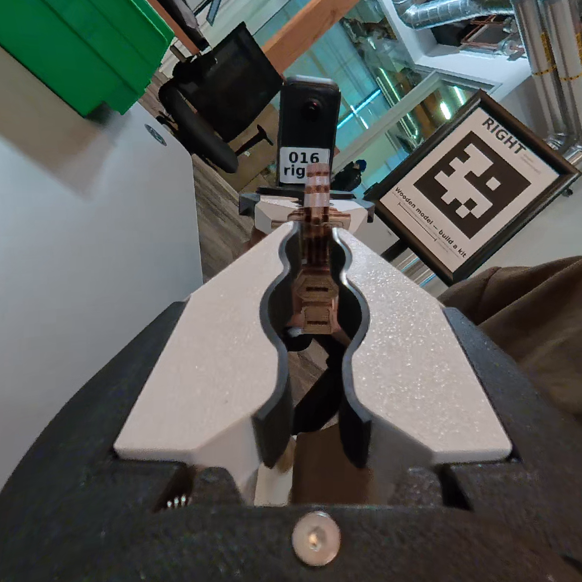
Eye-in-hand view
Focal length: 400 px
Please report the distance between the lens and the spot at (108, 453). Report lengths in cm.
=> 6.8 centimeters
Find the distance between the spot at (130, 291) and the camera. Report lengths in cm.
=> 24.5 centimeters
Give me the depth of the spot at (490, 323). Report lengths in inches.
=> 13.9 inches
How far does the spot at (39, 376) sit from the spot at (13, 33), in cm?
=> 30.7 centimeters
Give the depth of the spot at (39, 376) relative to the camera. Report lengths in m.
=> 0.162 meters
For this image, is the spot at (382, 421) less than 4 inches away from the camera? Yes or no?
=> Yes
